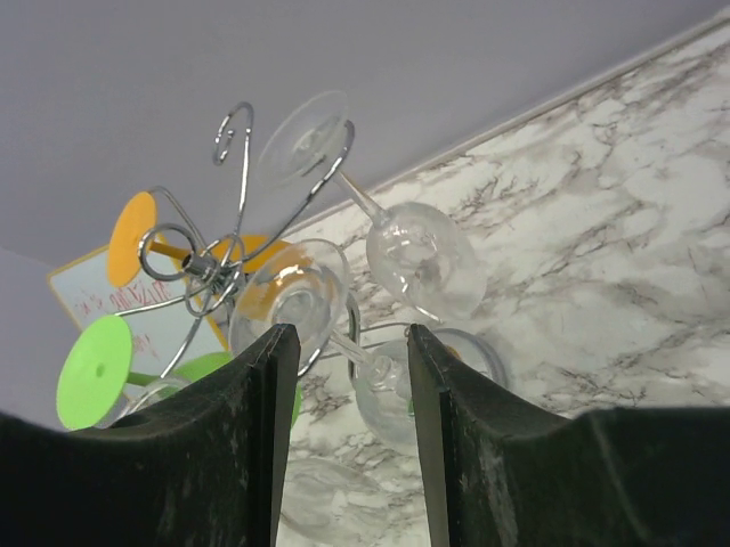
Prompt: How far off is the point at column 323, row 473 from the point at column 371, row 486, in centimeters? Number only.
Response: 7.5

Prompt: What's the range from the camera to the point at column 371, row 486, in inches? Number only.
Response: 20.1

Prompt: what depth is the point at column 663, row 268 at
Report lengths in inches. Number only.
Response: 16.9

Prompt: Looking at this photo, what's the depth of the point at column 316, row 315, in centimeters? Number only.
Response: 19.7

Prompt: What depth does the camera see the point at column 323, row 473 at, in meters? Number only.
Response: 0.555

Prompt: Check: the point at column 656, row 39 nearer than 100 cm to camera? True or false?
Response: True.

